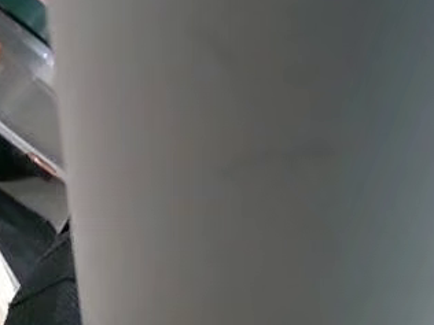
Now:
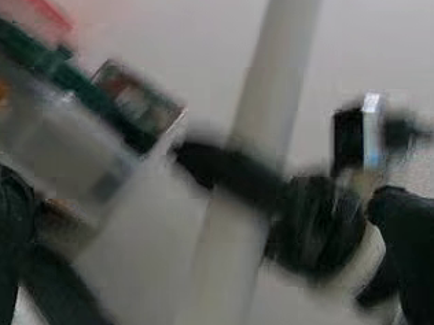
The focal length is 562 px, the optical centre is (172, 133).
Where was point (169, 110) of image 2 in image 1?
hidden
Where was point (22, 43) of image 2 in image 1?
[18, 0]
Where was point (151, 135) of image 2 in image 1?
hidden
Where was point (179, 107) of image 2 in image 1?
hidden
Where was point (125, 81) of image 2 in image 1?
hidden
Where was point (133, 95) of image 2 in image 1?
hidden
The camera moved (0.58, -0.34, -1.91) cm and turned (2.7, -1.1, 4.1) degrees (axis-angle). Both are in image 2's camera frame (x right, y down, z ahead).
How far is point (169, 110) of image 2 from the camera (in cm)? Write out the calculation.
Same point in image 1: hidden, so can't triangulate
Depth by eye ≈ 105.5 cm
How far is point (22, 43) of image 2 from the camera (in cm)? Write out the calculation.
Same point in image 1: (18, 0)
Lens distortion: small
Without the rotation = (18, 0) rotated by (-2.7, 1.1, -4.1) degrees = (23, 39)
Parallax in y = 39 - 43 = -4 px, too small to triangulate
Depth by eye ≈ 91.5 cm
